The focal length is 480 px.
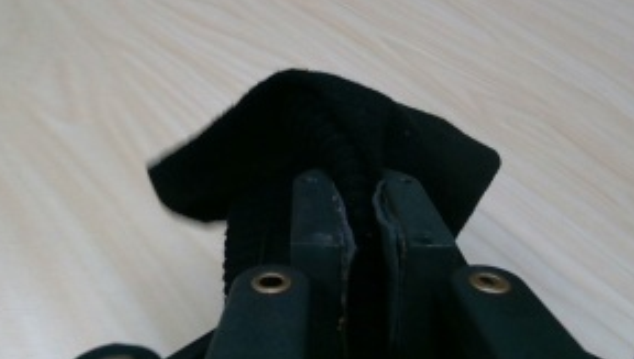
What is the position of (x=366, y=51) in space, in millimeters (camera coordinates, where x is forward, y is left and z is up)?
(320, -33, 85)

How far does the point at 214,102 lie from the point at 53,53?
13.3 centimetres

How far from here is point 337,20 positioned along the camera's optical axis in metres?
0.340

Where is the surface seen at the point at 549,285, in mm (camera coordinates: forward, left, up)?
(223, -108, -49)

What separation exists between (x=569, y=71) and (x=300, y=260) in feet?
0.940

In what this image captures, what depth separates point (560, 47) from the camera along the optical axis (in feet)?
1.031

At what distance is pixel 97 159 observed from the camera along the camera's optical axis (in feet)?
0.909

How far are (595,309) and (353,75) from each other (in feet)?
0.607

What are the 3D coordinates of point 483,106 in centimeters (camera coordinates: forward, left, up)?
(28.8, -9.9, 4.4)

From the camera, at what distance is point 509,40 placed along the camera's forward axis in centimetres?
32.0

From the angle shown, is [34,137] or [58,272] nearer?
[58,272]

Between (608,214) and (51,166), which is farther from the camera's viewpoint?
(51,166)

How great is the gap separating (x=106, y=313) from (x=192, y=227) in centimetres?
5.7

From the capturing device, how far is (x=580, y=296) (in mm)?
219

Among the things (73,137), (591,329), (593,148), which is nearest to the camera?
(591,329)

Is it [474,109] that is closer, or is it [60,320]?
[60,320]

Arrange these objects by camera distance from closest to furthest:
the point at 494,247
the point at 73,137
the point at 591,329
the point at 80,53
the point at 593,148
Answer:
the point at 591,329 → the point at 494,247 → the point at 593,148 → the point at 73,137 → the point at 80,53

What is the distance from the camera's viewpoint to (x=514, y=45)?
317 mm

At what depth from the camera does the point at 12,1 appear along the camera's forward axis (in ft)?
1.227

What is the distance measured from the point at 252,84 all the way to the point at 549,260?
198 millimetres

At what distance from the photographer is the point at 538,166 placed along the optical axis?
26.1cm

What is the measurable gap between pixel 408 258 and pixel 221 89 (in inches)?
9.92

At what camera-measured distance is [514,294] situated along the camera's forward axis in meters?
0.069
